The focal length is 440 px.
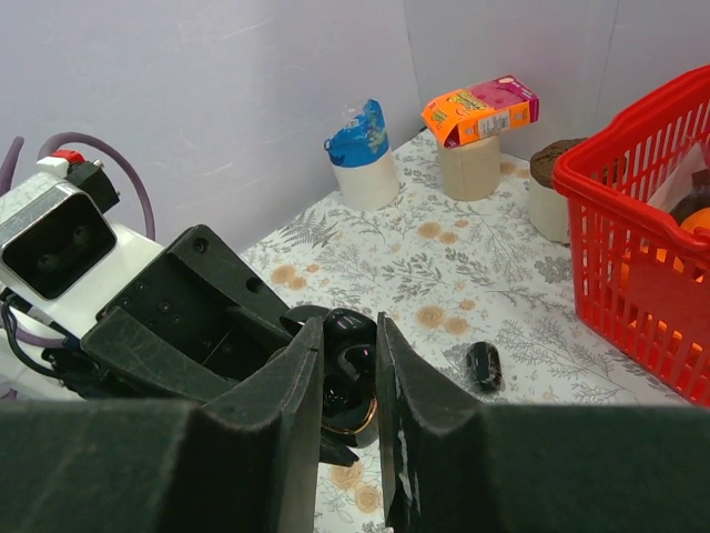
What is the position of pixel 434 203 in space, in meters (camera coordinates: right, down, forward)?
(0.143, -0.123, 0.792)

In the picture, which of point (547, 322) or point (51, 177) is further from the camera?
point (547, 322)

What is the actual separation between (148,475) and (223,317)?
0.661ft

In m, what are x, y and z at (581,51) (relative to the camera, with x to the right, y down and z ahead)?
(0.333, -0.323, 0.633)

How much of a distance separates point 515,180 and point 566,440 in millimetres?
814

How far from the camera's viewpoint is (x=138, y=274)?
8.17 inches

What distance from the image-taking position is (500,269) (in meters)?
0.652

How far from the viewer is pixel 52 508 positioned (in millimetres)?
30

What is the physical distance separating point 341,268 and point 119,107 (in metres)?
0.419

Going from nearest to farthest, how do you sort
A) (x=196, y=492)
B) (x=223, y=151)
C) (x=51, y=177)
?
1. (x=196, y=492)
2. (x=51, y=177)
3. (x=223, y=151)

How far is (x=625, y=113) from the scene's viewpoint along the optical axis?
17.16 inches

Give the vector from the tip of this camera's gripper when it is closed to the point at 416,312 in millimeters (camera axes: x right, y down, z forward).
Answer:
(91, 41, 488)

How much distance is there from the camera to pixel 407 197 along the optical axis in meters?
0.825

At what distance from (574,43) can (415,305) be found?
451 millimetres

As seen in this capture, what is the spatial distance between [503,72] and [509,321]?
45.9cm

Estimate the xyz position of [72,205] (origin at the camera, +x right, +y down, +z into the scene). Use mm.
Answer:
(-118, -27, 181)

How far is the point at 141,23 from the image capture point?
616 mm

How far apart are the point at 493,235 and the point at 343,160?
0.283 metres

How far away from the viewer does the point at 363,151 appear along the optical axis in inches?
29.01

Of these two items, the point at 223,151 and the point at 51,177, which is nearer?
the point at 51,177

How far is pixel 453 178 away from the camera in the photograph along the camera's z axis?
29.78 inches

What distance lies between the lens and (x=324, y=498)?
0.496 metres

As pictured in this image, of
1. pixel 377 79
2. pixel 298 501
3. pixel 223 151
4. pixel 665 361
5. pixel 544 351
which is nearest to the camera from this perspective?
pixel 298 501

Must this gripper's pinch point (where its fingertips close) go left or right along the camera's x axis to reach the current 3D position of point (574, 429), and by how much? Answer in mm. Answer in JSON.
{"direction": "right", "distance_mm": 18}

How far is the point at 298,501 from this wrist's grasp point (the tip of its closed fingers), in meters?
0.077

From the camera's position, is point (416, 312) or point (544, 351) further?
point (416, 312)

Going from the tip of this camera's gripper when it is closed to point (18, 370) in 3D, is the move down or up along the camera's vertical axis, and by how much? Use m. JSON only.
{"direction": "down", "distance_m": 0.076}
